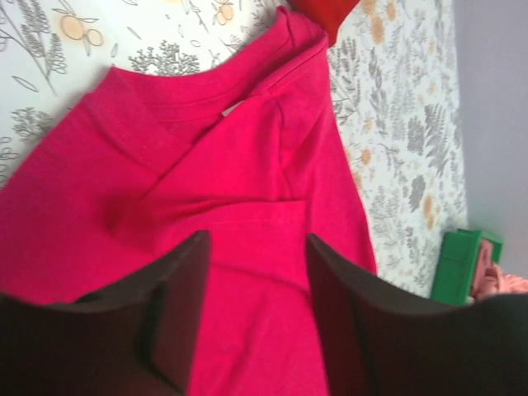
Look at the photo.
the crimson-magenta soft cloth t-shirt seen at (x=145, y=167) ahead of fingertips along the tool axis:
0.06 meters
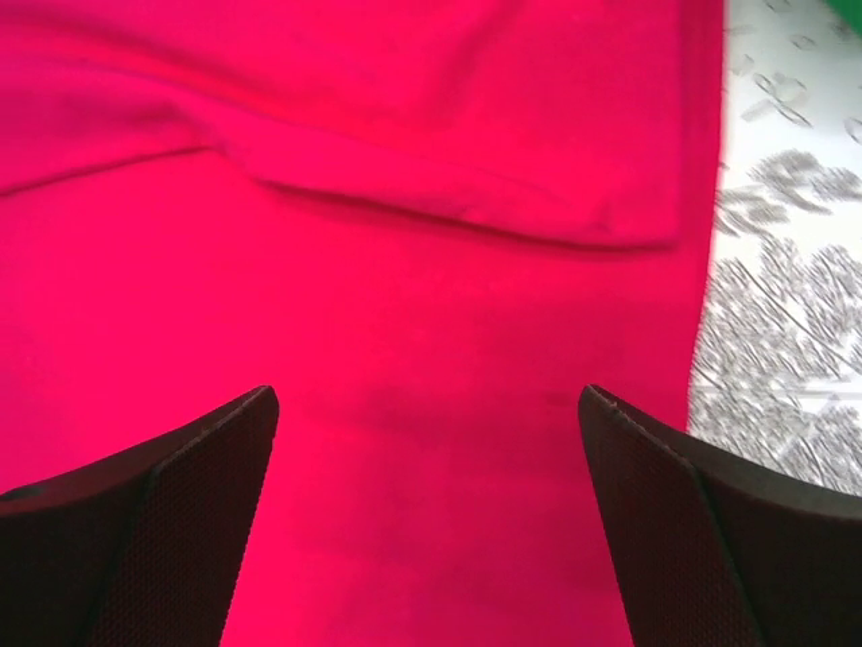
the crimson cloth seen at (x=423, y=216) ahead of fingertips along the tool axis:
0.08 meters
